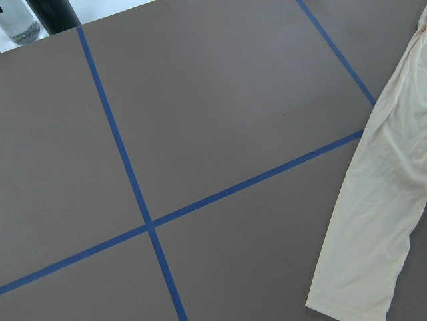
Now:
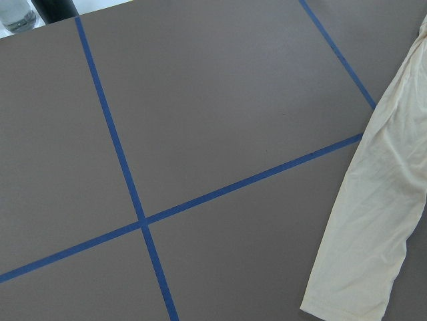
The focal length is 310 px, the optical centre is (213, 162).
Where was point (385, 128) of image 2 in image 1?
[386, 124]
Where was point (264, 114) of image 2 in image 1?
[264, 114]
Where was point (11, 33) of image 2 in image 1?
[16, 45]
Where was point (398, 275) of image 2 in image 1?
[402, 270]
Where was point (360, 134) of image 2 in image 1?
[360, 131]
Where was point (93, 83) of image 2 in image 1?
[96, 91]
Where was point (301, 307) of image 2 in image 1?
[306, 304]
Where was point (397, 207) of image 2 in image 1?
[399, 203]
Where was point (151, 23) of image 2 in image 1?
[150, 29]
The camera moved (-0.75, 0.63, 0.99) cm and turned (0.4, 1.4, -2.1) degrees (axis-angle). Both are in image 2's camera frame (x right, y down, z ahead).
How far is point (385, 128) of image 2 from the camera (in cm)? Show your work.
Match in image 1: (386, 124)
Lens distortion: small
Corrected for the turn = (386, 124) rotated by (-0.4, -1.4, 2.1) degrees = (377, 133)
Parallax in x = 377 - 385 = -8 px, too small to triangulate
Depth by eye ≈ 47.8 cm
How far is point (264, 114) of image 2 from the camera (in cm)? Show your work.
Match in image 1: (264, 114)
Lens distortion: small
Corrected for the turn = (264, 114) rotated by (-0.4, -1.4, 2.1) degrees = (258, 118)
Parallax in x = 258 - 264 = -6 px, too small to triangulate
Depth by eye ≈ 49.1 cm
